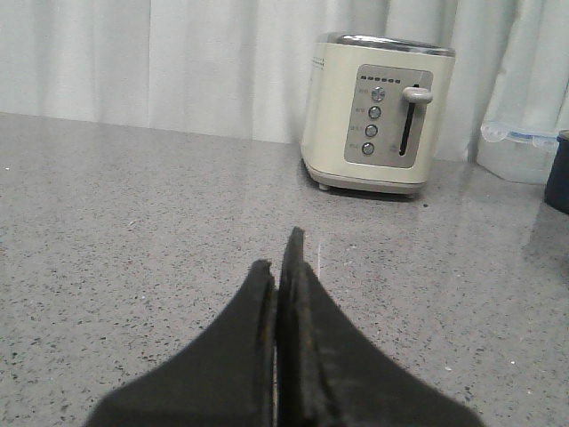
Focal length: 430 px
Question: Tell me which of the spot at (x=28, y=374) and the spot at (x=396, y=405) is more distant from the lens. Reply in plain English.
Answer: Out of the spot at (x=28, y=374) and the spot at (x=396, y=405), the one further from the camera is the spot at (x=28, y=374).

Question: How far into the scene is the spot at (x=468, y=39), counting from the camera? (in inches) Reply in plain English.
Answer: The distance between the lens and the spot at (x=468, y=39) is 28.2 inches.

Question: The spot at (x=154, y=131) is how far from the spot at (x=74, y=24)? (in inches) Reply in plain English.
Answer: As the crow flies, the spot at (x=74, y=24) to the spot at (x=154, y=131) is 8.1 inches.

Question: How far back from the lens is the spot at (x=74, y=24)? (in inches) Reply in plain English.
Answer: From the lens, the spot at (x=74, y=24) is about 27.8 inches away.

